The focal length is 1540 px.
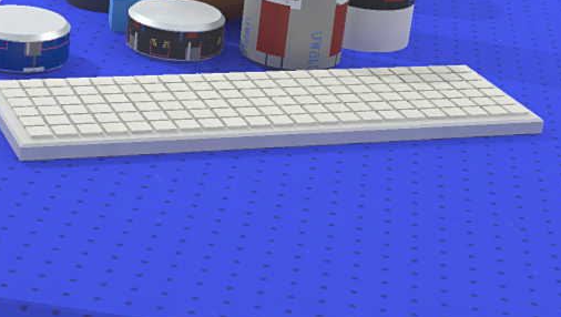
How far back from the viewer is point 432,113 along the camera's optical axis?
123.2 centimetres

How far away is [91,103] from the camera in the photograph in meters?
1.17

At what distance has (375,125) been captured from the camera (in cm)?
120.1

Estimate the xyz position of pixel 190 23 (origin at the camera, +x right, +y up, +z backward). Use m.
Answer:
(-0.077, 0.115, -1.316)

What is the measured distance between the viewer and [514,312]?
0.97 metres

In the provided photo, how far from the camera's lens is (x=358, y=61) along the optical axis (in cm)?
138.4

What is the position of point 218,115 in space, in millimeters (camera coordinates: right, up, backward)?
(-47, 33, -1174)

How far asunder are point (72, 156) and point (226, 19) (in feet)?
1.16

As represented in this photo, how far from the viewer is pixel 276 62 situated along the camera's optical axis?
1.32 metres

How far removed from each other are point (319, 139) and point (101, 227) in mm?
235

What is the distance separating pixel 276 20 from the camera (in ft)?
4.30

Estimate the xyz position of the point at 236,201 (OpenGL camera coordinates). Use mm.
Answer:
(-30, -30, -1074)

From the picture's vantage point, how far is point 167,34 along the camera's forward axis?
51.57 inches

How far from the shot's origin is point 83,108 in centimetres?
115.7
